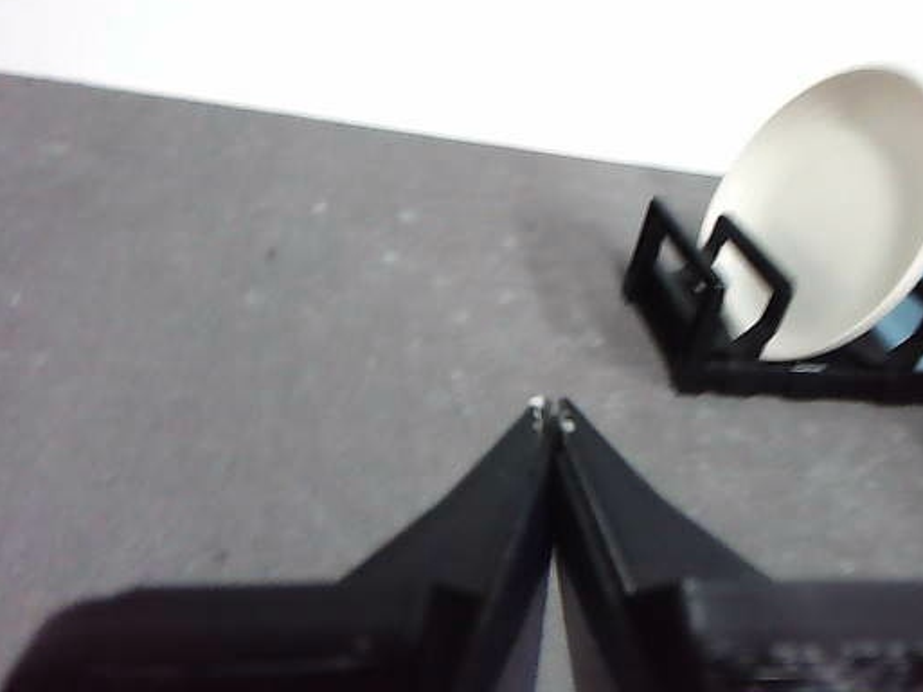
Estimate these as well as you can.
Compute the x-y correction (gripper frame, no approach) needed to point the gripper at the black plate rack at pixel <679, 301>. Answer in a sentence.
It's 8.2 cm right and 13.8 cm down in the gripper's frame.
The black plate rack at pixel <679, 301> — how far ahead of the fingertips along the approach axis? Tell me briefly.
About 38.2 cm.
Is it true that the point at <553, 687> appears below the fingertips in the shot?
Yes.
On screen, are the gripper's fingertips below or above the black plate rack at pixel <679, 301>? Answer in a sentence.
In the frame, the gripper's fingertips are below the black plate rack at pixel <679, 301>.
